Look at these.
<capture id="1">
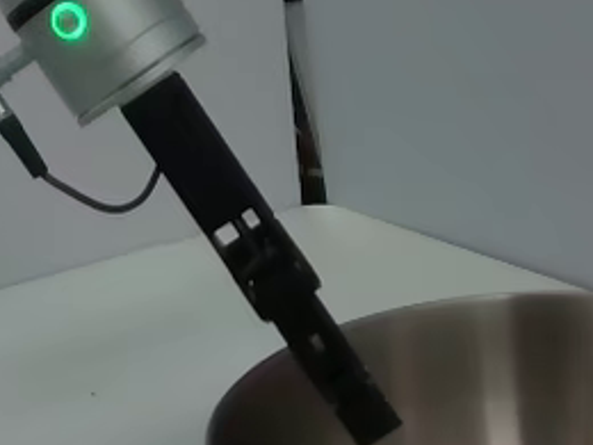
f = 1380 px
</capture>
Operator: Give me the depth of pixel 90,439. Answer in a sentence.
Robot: The distance from the camera to pixel 90,439 comes out to 0.683 m.
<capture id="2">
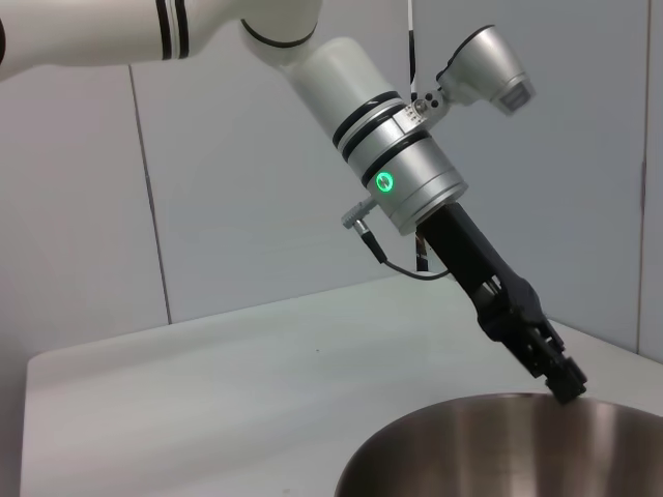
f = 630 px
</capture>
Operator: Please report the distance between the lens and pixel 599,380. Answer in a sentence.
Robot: From where the picture was taken, pixel 599,380 is about 0.624 m away.
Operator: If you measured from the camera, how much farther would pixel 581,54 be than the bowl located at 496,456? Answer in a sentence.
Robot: The front-to-back separation from the bowl located at 496,456 back to pixel 581,54 is 0.244 m.
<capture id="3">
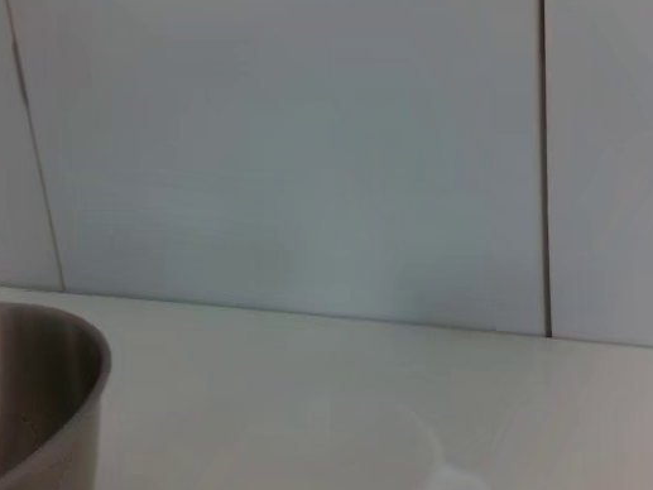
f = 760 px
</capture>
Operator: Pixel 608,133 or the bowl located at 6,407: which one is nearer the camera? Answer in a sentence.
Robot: Of pixel 608,133 and the bowl located at 6,407, the shallower in depth is the bowl located at 6,407.
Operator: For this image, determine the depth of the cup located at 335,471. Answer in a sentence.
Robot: The cup located at 335,471 lies at roughly 0.354 m from the camera.
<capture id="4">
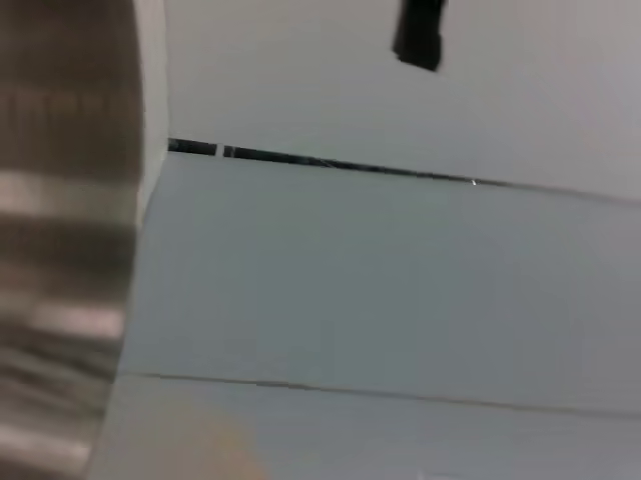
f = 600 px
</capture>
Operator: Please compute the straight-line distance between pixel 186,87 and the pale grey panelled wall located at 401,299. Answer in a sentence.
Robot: Pixel 186,87 and the pale grey panelled wall located at 401,299 sit about 0.414 m from each other.
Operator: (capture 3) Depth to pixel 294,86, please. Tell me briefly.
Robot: The camera sees pixel 294,86 at a depth of 0.490 m.
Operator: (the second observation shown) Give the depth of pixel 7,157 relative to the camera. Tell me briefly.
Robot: In camera coordinates, pixel 7,157 has a depth of 0.755 m.
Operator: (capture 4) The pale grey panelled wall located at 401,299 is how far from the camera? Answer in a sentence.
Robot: The distance between the lens and the pale grey panelled wall located at 401,299 is 0.668 m.
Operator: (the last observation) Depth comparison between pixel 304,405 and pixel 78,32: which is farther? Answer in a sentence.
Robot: Out of pixel 304,405 and pixel 78,32, the one further from the camera is pixel 304,405.
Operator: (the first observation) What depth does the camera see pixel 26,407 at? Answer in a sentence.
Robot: From where the picture was taken, pixel 26,407 is about 0.727 m away.
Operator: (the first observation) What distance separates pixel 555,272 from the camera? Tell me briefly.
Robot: Looking through the camera, pixel 555,272 is about 0.832 m away.
